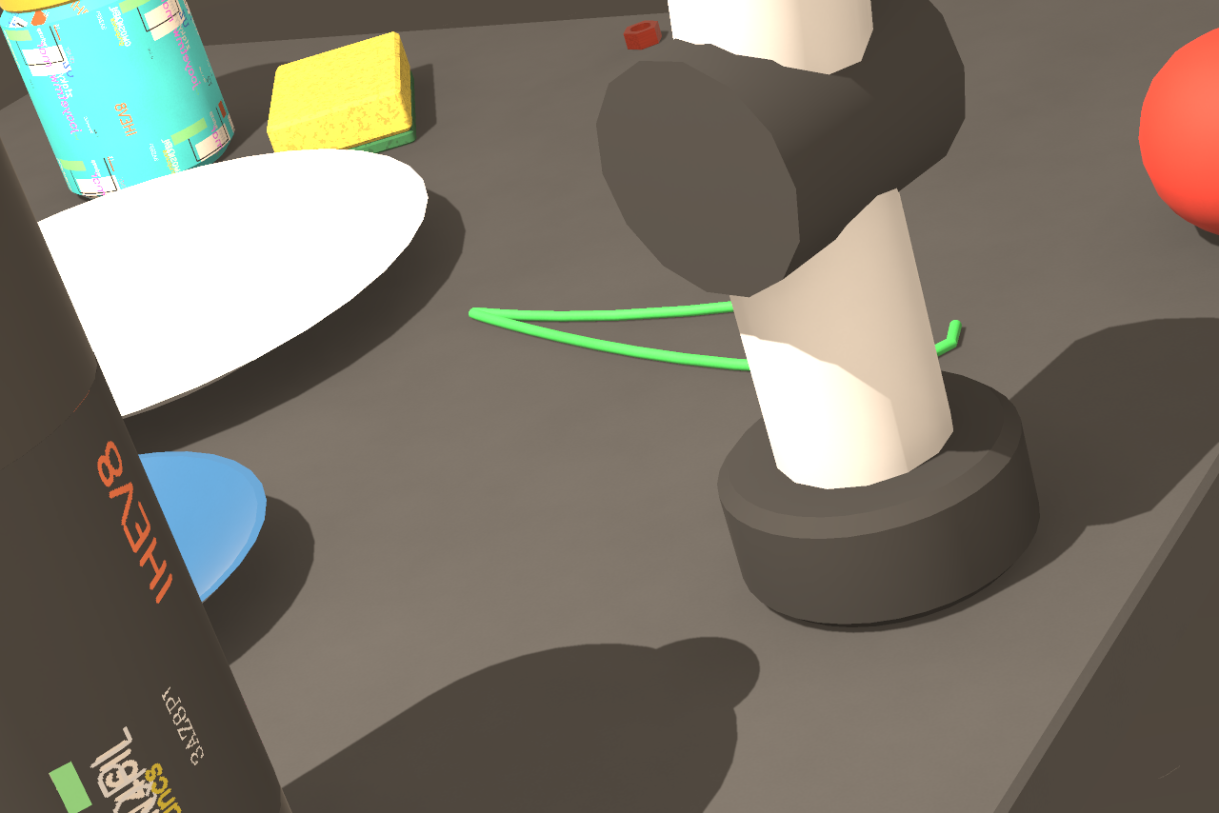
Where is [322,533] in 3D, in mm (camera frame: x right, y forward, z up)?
(-93, 702, -41)

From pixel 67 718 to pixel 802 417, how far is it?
209 mm

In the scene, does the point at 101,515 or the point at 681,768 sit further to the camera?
the point at 681,768

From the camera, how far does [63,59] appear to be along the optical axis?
1.03 metres

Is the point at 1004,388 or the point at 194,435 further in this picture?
the point at 194,435

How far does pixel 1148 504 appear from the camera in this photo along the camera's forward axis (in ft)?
1.92

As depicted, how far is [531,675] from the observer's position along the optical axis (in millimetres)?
594

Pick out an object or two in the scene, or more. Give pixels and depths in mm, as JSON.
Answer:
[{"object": "plate", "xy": [227, 262], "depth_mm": 939}, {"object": "sponge", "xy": [345, 99], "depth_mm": 1021}]

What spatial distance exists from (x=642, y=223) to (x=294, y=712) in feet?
0.58

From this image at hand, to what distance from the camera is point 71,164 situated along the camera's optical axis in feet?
3.50

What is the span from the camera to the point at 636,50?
1054 mm

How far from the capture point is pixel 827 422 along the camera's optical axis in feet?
1.83

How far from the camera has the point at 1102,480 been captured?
0.60 metres

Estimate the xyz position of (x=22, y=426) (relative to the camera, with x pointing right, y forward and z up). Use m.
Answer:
(-0.115, 0.425, -0.004)

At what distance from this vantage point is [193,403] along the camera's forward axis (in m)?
0.82

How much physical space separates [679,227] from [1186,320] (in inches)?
8.19

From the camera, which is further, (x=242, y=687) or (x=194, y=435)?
(x=194, y=435)

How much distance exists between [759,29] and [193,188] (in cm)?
54.0
